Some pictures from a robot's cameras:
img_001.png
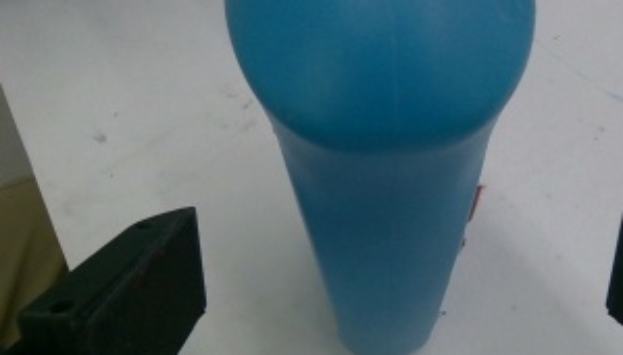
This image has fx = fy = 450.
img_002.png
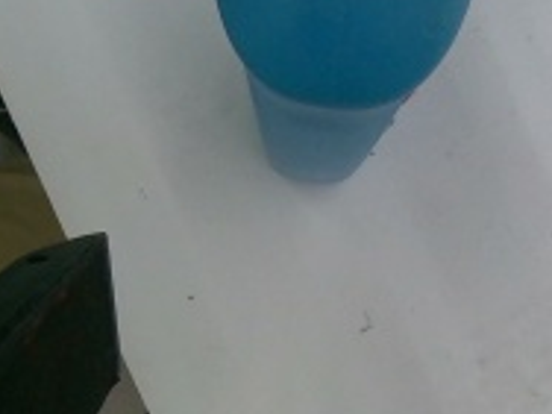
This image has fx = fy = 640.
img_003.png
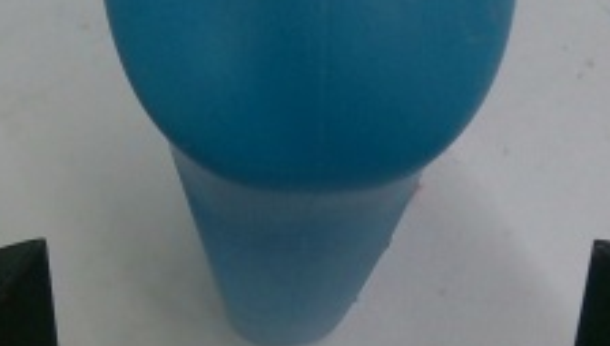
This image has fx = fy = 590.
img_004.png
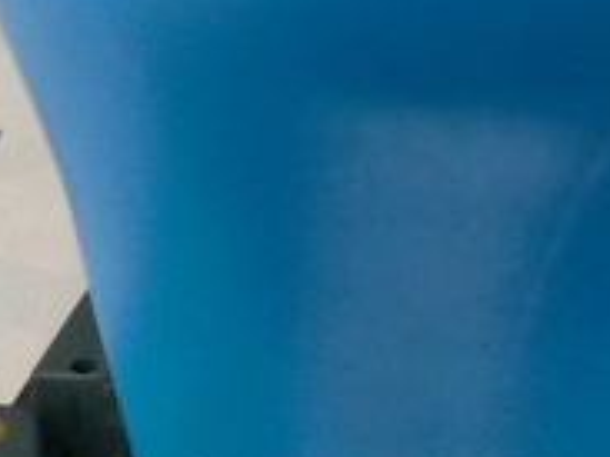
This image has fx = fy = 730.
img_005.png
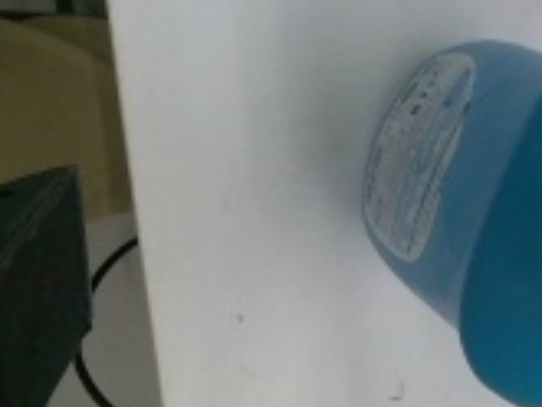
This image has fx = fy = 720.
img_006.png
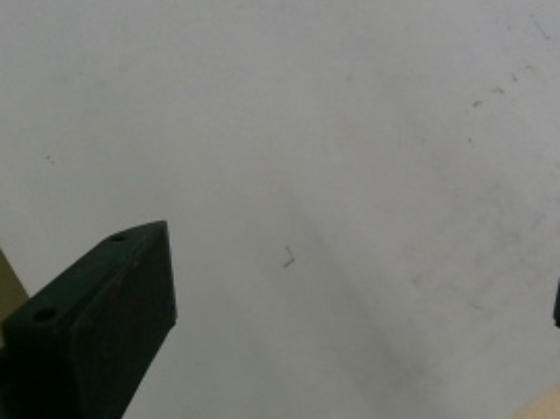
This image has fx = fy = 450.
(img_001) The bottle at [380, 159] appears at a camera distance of 68 mm.
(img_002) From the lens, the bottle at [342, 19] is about 113 mm away.
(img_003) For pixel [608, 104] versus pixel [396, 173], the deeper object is pixel [608, 104].
